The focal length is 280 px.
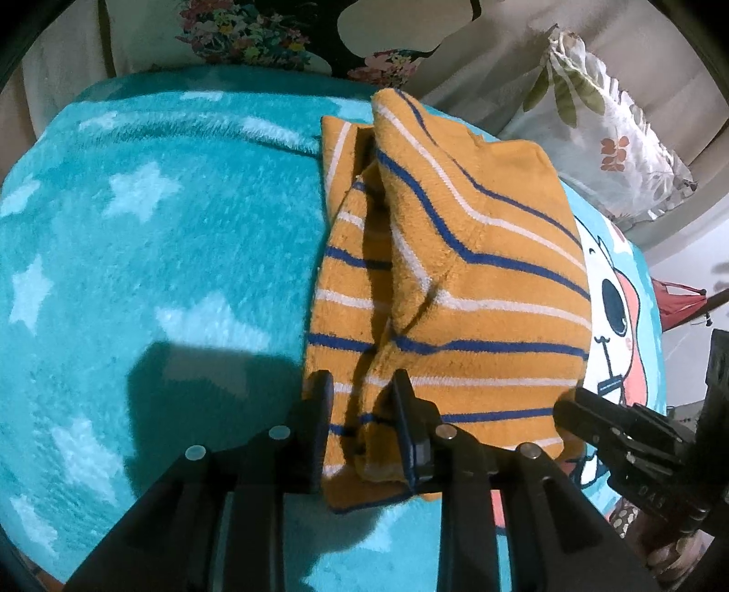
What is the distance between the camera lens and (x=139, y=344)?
0.110 m

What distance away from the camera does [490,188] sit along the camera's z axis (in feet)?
0.485

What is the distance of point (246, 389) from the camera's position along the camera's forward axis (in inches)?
4.90

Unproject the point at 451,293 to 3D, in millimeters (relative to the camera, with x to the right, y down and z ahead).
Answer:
(36, -4, 111)

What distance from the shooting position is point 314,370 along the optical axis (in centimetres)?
12.5

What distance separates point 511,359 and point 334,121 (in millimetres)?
194

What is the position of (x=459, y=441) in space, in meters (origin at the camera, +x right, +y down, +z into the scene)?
(0.029, 0.040, 0.072)

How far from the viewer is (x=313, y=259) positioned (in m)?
0.157

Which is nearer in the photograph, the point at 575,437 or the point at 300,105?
the point at 575,437

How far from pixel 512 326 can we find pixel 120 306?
20.9cm

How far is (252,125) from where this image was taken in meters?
0.163

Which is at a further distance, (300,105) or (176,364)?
(300,105)

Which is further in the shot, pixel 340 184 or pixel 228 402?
pixel 340 184

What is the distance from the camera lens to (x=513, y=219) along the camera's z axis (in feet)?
0.464

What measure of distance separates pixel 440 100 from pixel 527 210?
269mm

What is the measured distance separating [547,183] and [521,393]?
7.12 inches

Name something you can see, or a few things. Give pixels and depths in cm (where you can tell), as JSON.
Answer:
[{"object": "orange garment", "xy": [479, 283], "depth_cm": 12.1}, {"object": "dark floral pillow", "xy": [255, 32]}, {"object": "teal star blanket", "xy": [159, 227], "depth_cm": 13.1}, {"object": "leaf-print pillow", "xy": [606, 136]}]

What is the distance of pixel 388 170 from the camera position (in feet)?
0.417
